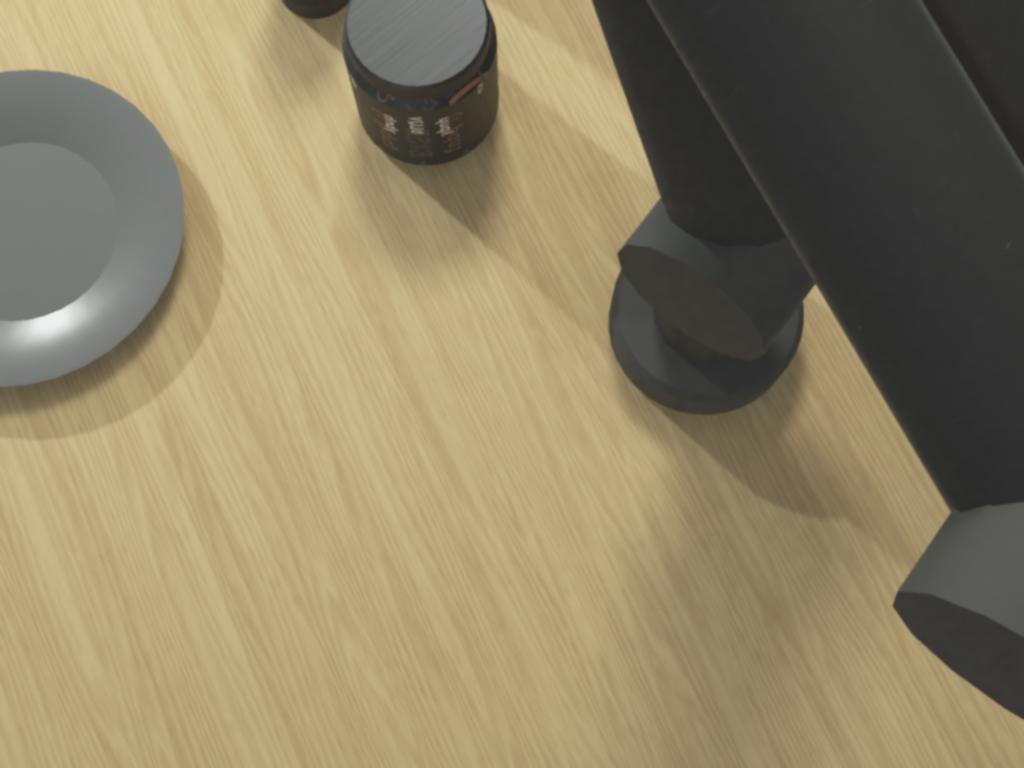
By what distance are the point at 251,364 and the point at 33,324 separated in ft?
0.44

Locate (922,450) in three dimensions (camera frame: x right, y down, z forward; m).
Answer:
(0.117, 0.019, 0.370)

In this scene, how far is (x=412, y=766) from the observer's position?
0.72 meters

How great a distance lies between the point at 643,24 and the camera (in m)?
0.46

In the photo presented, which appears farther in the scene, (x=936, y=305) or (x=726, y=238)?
(x=726, y=238)

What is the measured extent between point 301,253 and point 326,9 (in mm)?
162

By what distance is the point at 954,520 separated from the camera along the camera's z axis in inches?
14.43

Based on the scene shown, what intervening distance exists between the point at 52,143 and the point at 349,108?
0.610 feet

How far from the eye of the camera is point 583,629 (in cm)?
73.8

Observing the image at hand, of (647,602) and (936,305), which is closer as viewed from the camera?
(936,305)

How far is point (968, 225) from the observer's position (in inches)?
13.55

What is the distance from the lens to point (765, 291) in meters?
0.59

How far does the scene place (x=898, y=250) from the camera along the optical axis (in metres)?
0.35

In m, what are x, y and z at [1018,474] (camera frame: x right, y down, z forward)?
(0.135, 0.024, 0.346)

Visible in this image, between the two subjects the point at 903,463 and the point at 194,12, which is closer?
the point at 903,463

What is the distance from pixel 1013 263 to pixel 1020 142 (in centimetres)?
75.5

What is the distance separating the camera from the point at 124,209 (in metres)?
0.80

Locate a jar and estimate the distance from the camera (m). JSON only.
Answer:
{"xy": [423, 75], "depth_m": 0.716}
